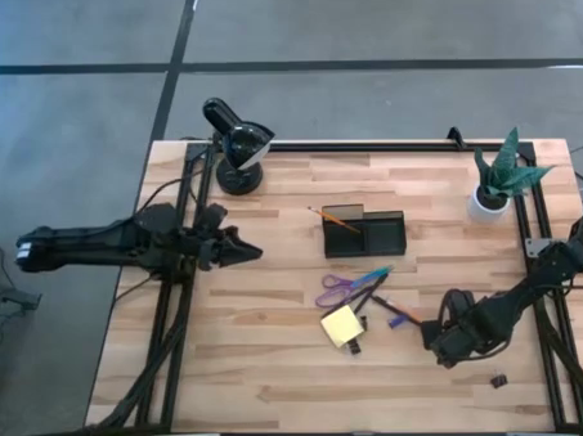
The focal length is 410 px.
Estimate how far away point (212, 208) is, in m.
0.801
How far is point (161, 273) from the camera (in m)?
0.904
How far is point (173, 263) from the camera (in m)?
0.915
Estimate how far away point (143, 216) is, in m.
0.729
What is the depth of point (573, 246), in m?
0.649
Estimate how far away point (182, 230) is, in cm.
80.4
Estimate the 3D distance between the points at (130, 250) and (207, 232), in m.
0.145
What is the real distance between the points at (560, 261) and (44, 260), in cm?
97.6
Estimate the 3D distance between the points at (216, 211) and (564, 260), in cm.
62.4
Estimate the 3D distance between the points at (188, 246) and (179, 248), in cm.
2.0
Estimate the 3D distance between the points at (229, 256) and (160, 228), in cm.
14.4
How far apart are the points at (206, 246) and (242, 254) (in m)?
0.090
